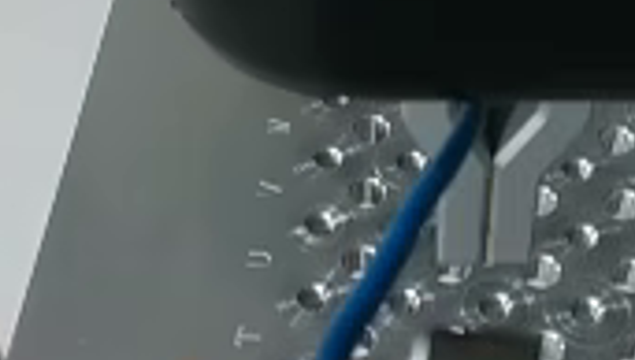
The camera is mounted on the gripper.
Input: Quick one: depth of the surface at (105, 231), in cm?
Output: Its depth is about 26.1 cm.
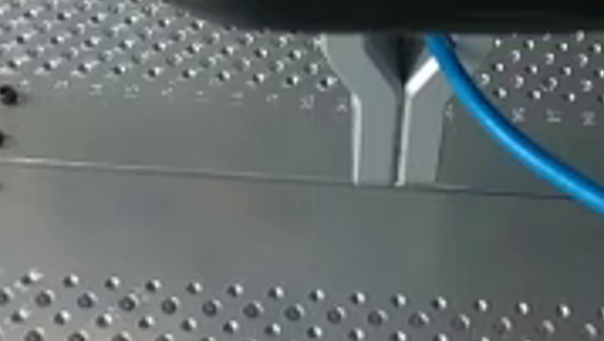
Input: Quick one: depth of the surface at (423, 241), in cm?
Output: Its depth is about 52.4 cm.
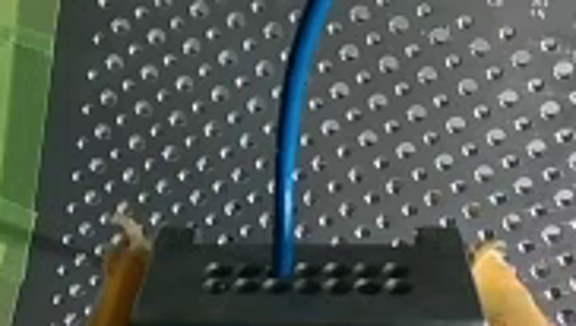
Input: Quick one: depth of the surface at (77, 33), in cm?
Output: Its depth is about 50.2 cm.
